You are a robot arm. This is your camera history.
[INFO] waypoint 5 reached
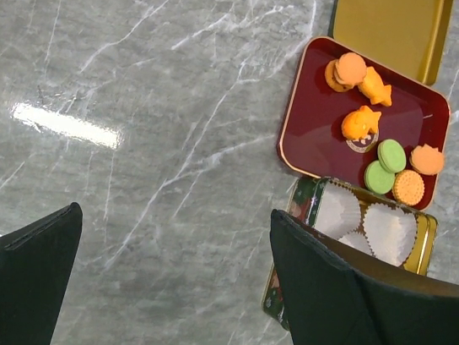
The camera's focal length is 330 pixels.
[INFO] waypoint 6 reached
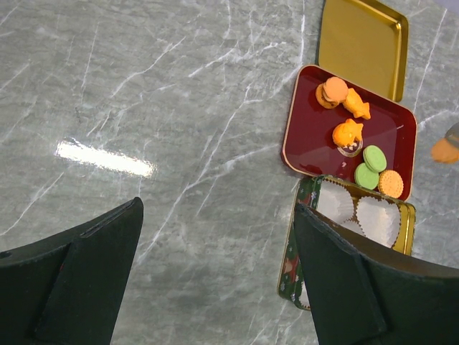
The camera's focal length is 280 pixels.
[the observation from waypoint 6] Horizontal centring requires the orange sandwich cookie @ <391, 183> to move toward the left.
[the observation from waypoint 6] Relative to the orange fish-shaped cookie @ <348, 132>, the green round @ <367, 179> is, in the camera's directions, 3.6 centimetres to the right, 7.1 centimetres down and 1.3 centimetres forward.
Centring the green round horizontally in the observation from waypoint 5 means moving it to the left.
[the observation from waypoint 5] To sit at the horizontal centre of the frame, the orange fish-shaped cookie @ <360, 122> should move left.
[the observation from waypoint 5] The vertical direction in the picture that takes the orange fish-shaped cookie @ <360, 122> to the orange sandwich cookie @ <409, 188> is down.
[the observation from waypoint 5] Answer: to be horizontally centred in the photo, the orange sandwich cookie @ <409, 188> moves left.
